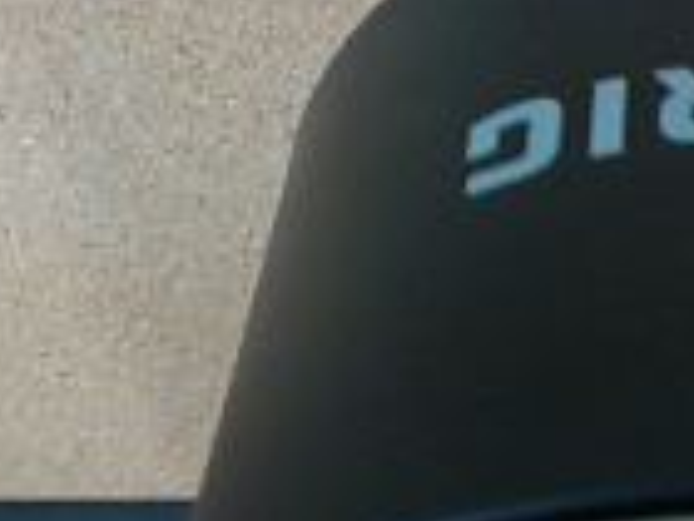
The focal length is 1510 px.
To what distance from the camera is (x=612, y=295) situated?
11.1 cm

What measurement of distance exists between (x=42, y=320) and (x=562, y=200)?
16.97 inches

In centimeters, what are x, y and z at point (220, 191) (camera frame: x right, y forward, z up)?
(-3.9, 47.3, 2.2)

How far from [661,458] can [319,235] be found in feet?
0.17

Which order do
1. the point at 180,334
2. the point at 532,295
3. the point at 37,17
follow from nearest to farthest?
the point at 532,295
the point at 37,17
the point at 180,334

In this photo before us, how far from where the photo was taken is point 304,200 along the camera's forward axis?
0.503ft

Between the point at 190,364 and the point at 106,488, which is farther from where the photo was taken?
the point at 106,488

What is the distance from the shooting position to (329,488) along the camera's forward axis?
114 mm

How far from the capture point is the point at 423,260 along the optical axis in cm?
12.5

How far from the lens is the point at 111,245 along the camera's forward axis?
499 millimetres

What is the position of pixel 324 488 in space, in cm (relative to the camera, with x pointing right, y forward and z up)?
(-0.2, 11.5, -1.7)

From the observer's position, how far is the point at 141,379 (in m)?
0.55

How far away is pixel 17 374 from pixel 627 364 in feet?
1.55

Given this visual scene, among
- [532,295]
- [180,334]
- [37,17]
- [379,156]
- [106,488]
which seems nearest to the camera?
[532,295]

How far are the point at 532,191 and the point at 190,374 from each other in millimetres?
428

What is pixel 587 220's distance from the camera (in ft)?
0.38

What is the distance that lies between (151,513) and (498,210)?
499 millimetres

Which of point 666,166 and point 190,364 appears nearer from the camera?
point 666,166

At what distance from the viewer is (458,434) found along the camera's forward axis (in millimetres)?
109

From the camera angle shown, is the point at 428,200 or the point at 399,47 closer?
the point at 428,200

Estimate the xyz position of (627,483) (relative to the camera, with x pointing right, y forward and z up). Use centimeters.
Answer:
(1.8, 9.8, -1.5)

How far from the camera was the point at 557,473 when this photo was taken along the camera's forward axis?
0.332ft
